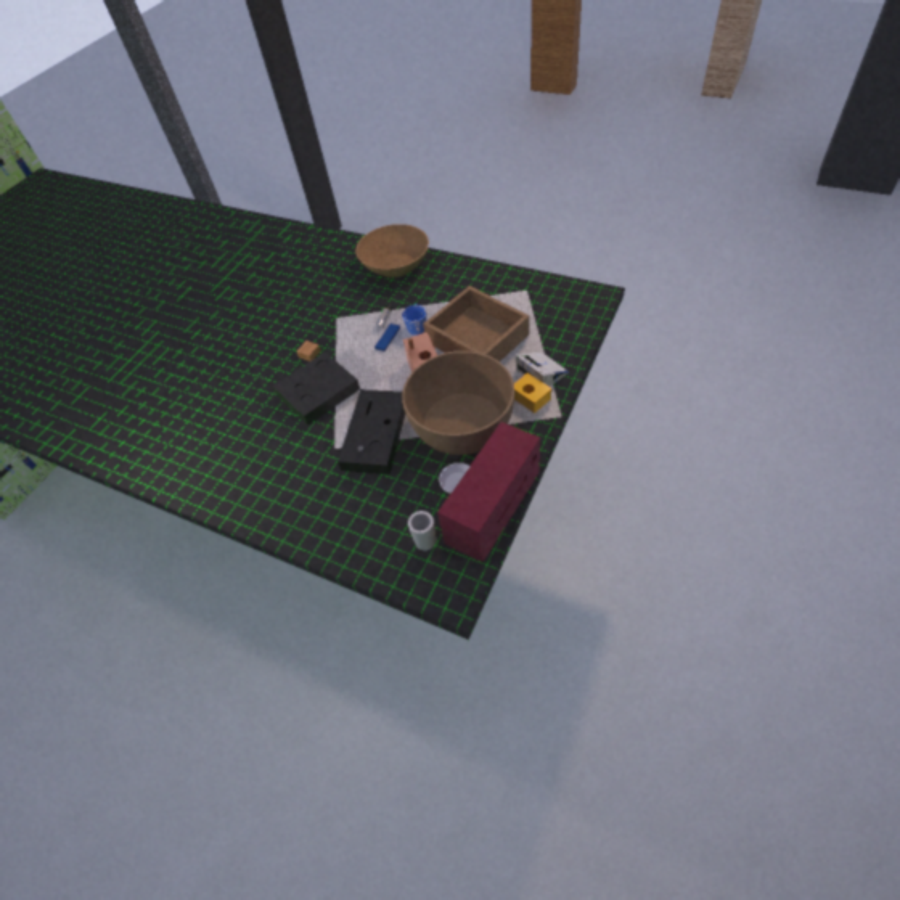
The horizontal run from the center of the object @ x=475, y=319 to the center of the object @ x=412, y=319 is 13.5 centimeters.
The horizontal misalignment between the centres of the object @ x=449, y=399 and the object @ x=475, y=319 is 22.5 centimeters.
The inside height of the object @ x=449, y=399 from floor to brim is 8.7 centimeters.
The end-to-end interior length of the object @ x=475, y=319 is 14.3 centimeters.
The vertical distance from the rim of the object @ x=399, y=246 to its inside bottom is 5.2 centimeters.
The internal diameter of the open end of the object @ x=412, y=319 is 4.8 centimeters.
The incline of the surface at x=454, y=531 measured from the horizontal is 90 deg.
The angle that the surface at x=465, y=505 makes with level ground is 0 deg.
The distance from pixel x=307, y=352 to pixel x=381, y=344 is 15.3 centimeters.
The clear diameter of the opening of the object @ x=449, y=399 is 19.0 centimeters.
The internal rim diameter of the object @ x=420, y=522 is 3.1 centimeters.
